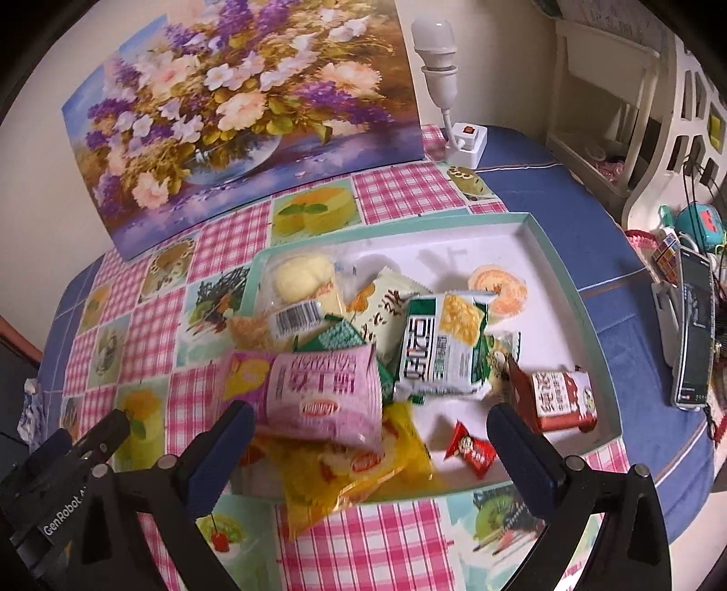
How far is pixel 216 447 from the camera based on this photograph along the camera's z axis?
0.236 feet

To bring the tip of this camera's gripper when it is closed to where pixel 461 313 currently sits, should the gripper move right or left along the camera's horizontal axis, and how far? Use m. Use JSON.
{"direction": "right", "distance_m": 0.059}

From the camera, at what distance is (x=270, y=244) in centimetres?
32.5

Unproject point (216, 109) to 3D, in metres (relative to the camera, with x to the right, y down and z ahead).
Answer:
(-0.219, -0.305, 0.272)

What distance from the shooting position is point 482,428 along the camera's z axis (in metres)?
0.184

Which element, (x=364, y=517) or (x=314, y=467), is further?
(x=364, y=517)

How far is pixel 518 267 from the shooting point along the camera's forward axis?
24.9cm

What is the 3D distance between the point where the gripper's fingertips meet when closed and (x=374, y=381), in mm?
23

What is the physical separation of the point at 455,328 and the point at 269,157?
0.361m

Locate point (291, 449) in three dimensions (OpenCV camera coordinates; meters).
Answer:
(-0.046, 0.077, 0.150)

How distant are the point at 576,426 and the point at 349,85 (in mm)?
454

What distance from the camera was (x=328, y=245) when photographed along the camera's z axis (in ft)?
0.895

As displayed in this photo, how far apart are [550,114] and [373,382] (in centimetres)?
62.9

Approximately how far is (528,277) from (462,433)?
16.7 centimetres

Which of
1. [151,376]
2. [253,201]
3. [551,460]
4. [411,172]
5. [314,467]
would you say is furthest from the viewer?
[253,201]

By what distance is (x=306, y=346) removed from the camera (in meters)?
0.172

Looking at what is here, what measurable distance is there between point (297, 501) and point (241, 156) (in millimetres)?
427

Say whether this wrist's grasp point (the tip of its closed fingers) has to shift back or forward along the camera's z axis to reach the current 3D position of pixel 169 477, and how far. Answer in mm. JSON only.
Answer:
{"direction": "back", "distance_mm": 76}

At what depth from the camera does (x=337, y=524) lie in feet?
0.543

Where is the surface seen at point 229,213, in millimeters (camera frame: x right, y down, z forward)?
(-224, -172, 387)

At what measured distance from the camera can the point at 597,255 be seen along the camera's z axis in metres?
0.244

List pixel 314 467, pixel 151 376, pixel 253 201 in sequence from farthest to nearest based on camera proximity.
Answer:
pixel 253 201
pixel 151 376
pixel 314 467

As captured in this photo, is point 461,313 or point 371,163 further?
point 371,163

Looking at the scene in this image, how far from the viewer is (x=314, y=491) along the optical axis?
0.128 m

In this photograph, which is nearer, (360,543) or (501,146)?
(360,543)

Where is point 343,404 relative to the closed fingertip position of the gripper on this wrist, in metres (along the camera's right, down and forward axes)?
(-0.014, 0.006, 0.007)

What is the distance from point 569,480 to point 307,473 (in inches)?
5.01
